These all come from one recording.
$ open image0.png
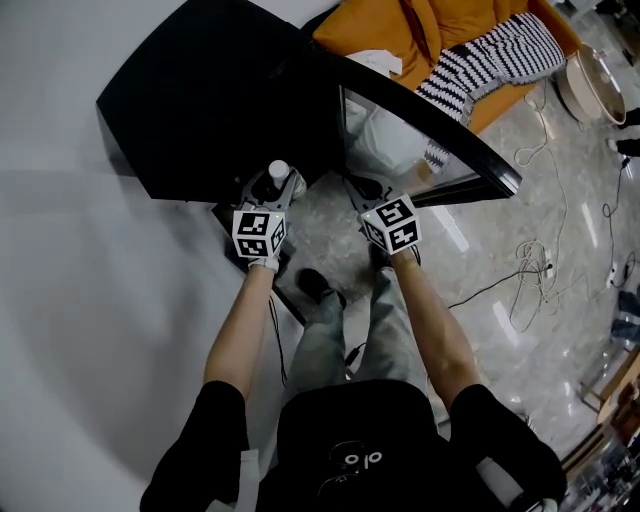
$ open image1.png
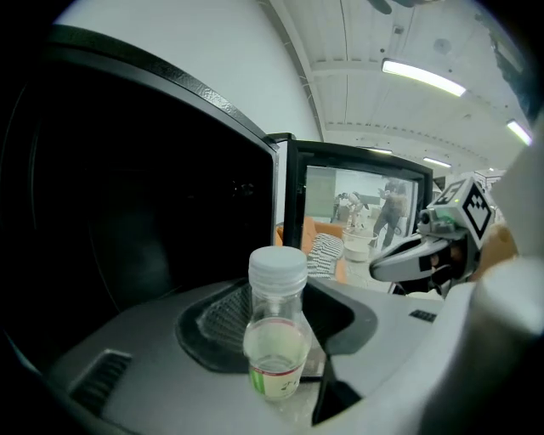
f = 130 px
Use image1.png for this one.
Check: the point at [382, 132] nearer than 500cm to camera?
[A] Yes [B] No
[A]
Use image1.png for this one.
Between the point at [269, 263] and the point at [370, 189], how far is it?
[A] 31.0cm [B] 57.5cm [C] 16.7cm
[A]
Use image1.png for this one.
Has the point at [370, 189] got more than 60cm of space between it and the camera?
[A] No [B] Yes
[A]
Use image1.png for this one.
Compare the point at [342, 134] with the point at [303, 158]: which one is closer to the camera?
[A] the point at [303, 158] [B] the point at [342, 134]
[A]
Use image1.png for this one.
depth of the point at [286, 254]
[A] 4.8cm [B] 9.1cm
[B]
